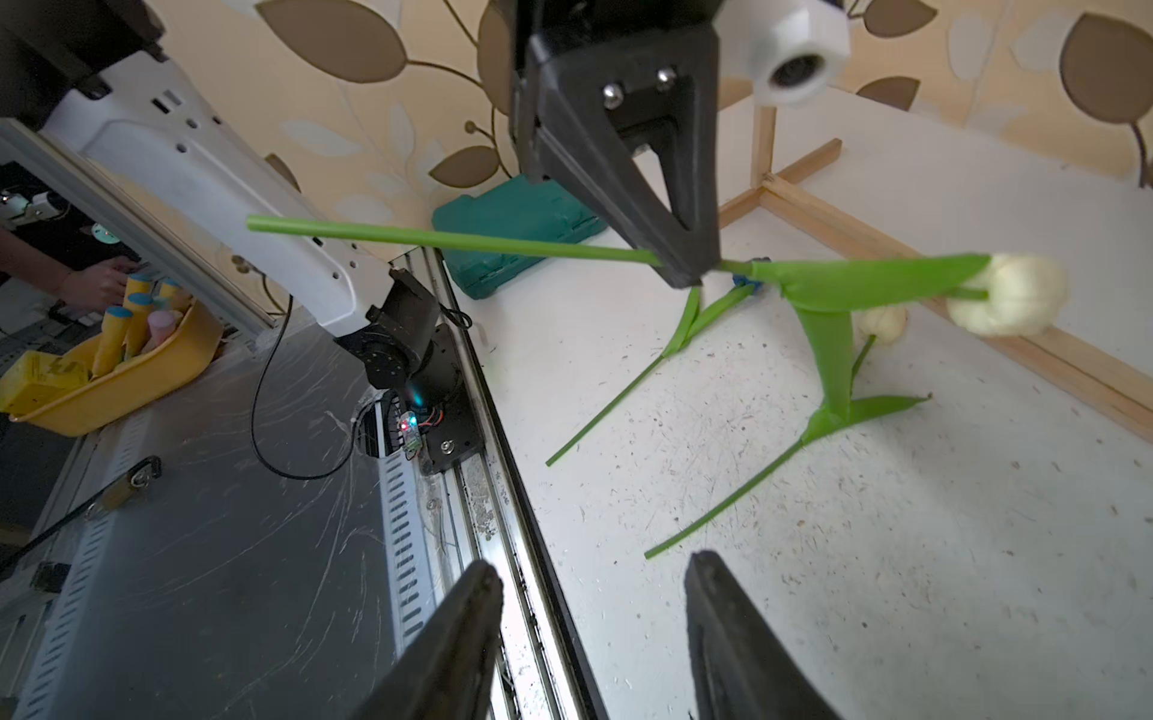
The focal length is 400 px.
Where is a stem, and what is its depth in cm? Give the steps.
Pixel: (794, 448)
Edge pixels: (647, 558), (804, 443)
Apparent span = sqrt((804 - 647)^2 + (558 - 443)^2) = 195 px
Actual span ≈ 16.5 cm
Depth = focal length * actual span / apparent span = 400 * 16.5 / 195 = 33.8 cm
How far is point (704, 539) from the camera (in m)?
0.334
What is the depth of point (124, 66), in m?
0.245
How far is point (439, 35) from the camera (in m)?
0.540
